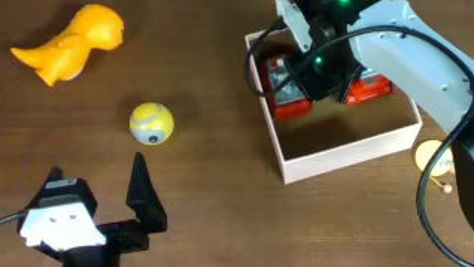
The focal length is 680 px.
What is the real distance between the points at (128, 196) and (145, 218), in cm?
3.2
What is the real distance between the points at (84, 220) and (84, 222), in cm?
0.3
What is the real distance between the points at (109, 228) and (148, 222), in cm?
5.1
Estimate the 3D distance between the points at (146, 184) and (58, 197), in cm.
10.4
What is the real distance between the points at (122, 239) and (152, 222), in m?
0.04
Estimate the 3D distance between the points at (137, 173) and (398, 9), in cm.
32.8
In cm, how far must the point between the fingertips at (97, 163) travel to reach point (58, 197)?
5.8
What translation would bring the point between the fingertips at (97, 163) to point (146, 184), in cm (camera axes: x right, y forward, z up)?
5.9, -1.4, -2.2
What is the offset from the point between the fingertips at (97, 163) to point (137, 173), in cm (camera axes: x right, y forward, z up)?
5.5, -3.9, -0.7
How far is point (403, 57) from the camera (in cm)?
60.2
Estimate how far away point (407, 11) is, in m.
0.64
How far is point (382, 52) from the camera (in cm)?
63.2
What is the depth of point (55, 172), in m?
0.77
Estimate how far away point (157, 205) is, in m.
0.75
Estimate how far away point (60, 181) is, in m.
0.77
